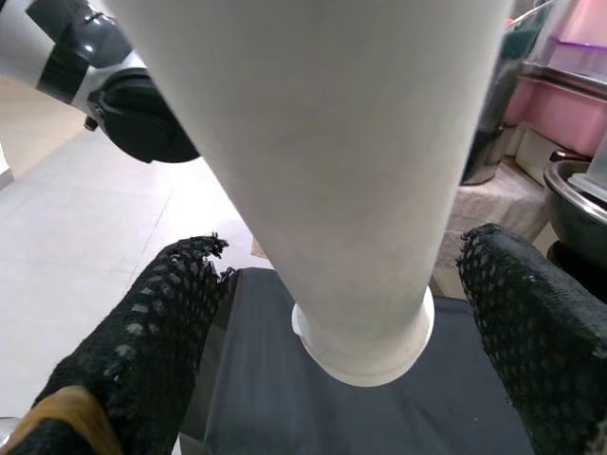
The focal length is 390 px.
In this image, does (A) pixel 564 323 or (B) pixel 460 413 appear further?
(B) pixel 460 413

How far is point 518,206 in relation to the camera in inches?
26.68

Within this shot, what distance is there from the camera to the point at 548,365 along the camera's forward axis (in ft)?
0.208

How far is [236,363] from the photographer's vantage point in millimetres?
293

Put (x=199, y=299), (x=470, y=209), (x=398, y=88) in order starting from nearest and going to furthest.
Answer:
(x=398, y=88) → (x=199, y=299) → (x=470, y=209)

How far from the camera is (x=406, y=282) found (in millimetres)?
90

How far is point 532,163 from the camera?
0.694m

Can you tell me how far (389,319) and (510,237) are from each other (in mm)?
34

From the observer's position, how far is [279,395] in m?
0.274

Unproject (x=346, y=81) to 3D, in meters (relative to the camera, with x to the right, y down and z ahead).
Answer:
(0.006, -0.019, 0.050)

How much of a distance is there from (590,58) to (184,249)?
773 mm

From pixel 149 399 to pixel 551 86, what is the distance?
78.5cm

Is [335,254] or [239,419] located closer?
[335,254]

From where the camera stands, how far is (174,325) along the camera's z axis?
7.1 cm

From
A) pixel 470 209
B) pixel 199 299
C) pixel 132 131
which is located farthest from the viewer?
pixel 470 209

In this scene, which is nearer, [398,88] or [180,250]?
[398,88]

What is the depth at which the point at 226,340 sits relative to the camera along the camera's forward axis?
12.22 inches

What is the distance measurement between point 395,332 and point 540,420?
39mm

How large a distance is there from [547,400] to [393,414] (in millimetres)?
241

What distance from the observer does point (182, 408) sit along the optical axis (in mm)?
73

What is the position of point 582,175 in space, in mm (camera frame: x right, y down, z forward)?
(427, -72, 586)

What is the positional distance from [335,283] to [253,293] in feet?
0.950

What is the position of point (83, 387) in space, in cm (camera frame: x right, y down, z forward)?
(-3.2, 2.4, 5.6)
